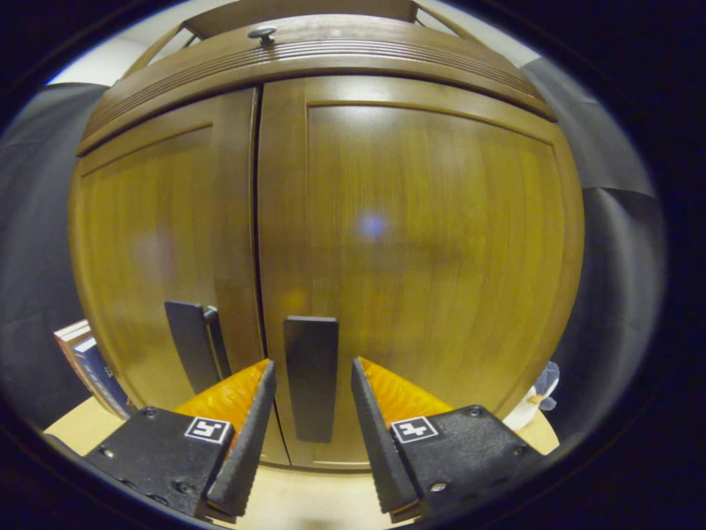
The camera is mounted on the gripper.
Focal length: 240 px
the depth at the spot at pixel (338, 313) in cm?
15
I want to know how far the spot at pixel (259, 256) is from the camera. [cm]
14
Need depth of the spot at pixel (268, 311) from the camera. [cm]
14
